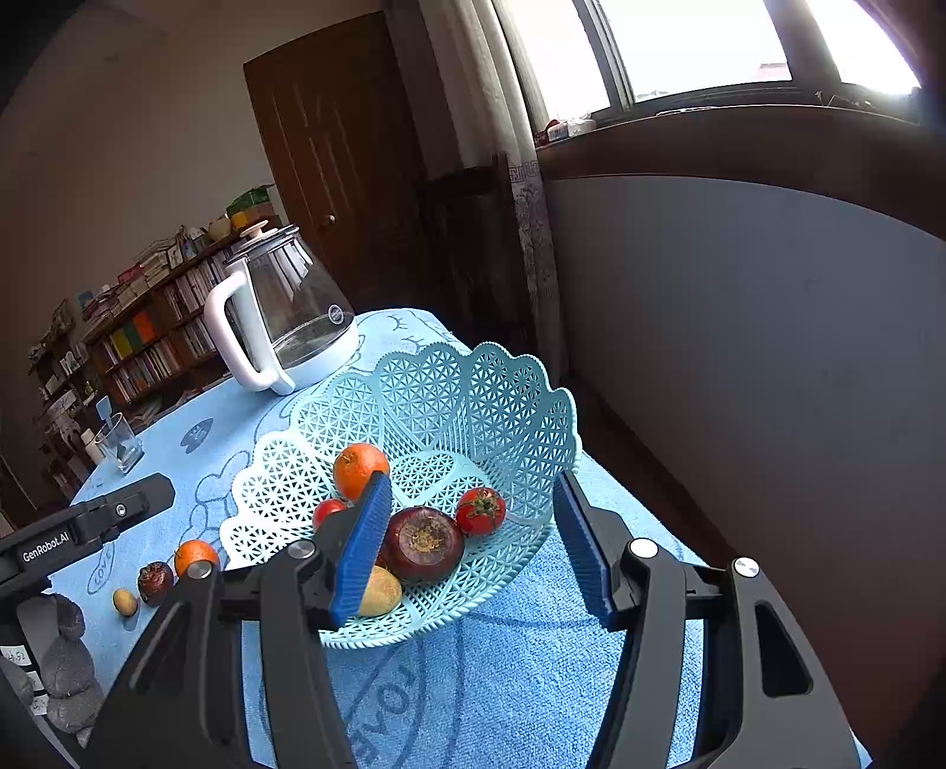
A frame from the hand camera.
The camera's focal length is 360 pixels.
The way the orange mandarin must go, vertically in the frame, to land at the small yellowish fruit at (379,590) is down.
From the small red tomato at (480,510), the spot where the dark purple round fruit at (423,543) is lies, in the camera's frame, 0.028 m left, 0.015 m down and 0.010 m back.
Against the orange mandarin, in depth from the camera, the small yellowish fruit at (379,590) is closer.
